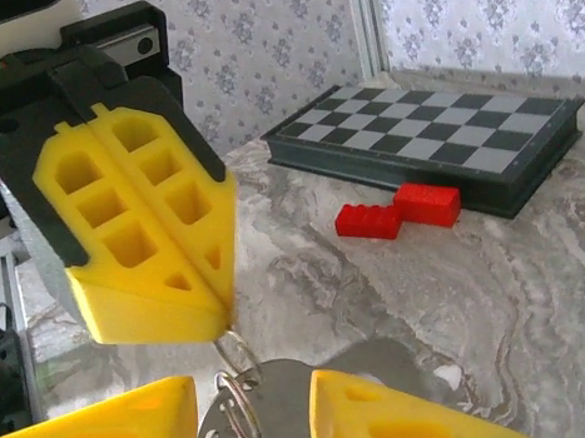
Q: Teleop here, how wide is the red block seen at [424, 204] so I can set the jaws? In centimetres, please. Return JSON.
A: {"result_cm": 3.9}
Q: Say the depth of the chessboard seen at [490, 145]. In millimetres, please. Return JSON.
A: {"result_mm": 517}
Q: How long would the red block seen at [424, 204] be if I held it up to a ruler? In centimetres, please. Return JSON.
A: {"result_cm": 6.6}
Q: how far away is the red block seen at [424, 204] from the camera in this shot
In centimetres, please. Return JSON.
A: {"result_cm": 49.2}
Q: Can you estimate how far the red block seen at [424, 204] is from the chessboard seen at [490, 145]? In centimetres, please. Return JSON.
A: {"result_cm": 10.5}
